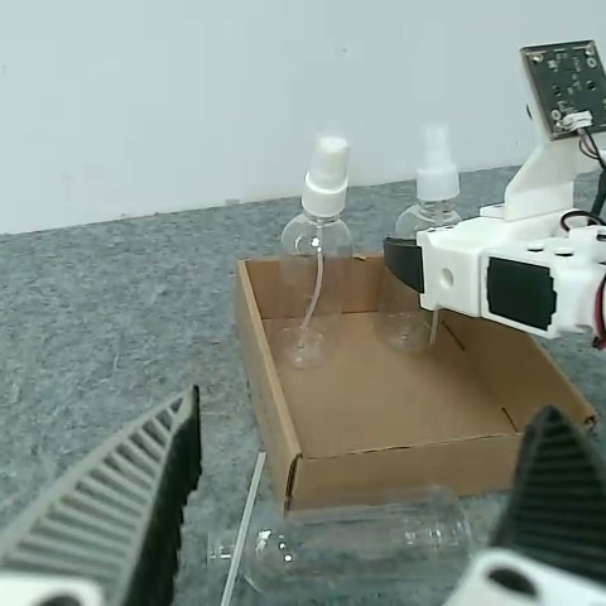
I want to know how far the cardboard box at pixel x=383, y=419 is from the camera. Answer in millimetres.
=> It's 364mm away.
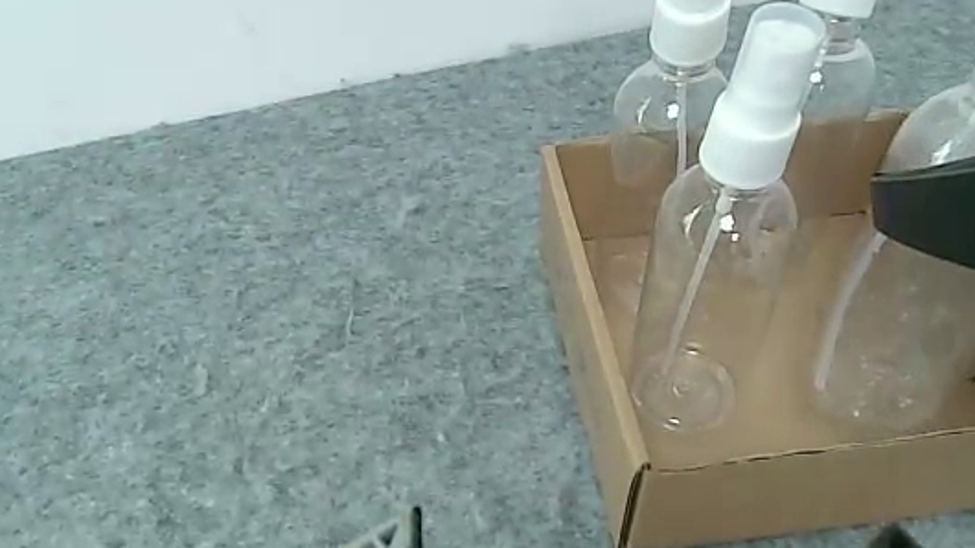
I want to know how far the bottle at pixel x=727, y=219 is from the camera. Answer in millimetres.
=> It's 252mm away.
